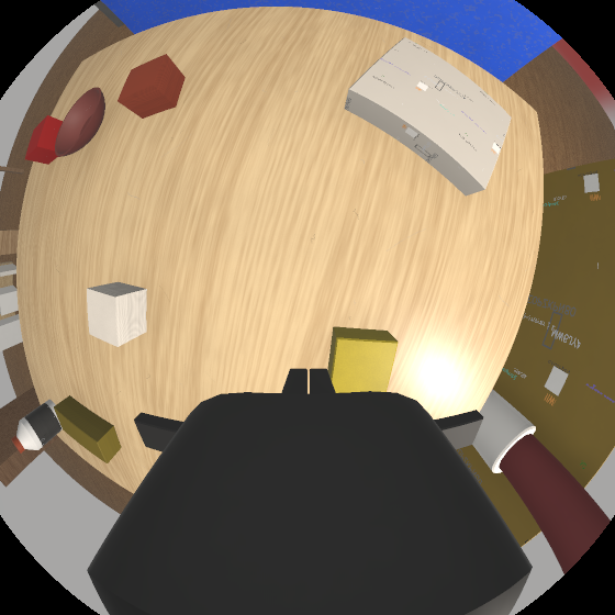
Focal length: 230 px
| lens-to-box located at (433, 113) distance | 10.4 cm |
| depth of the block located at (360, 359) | 14.5 cm |
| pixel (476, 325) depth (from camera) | 16.5 cm |
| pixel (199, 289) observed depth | 16.3 cm |
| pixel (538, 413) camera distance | 18.3 cm |
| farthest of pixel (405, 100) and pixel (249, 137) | pixel (249, 137) |
